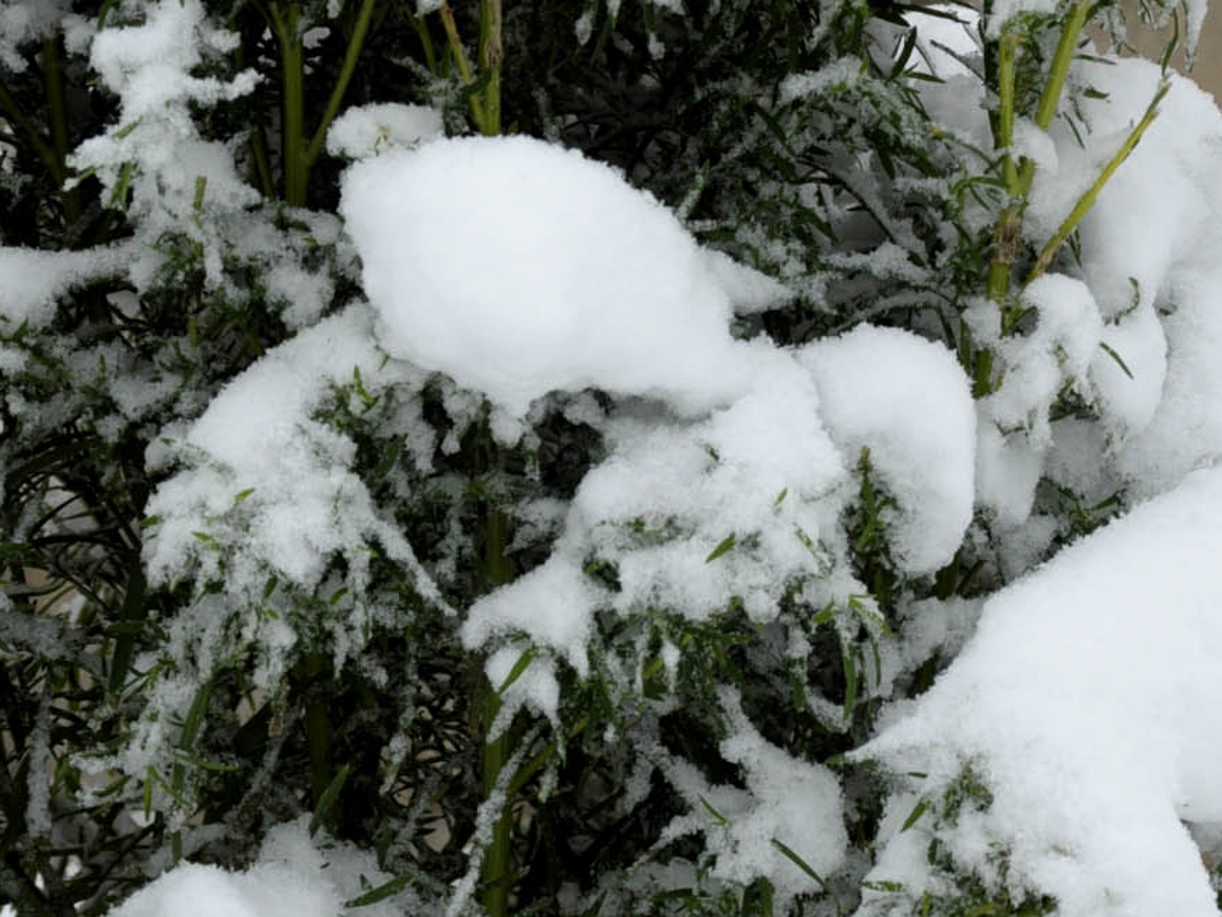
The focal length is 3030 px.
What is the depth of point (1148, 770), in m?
1.180
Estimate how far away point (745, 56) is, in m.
1.335
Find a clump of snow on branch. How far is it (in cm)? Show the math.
Pixel: (535, 275)
Opposite edges: (346, 203), (736, 356)
Size in the image = √((736 − 346)² + (356 − 203)²) = 419 px
True size ≈ 16.1 cm
Distance = focal length × true size ÷ size in the image = 3030 × 16.1 ÷ 419 = 116.4 cm
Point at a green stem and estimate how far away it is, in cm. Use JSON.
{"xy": [499, 836], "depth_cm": 130.3}
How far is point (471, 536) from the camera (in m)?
1.306
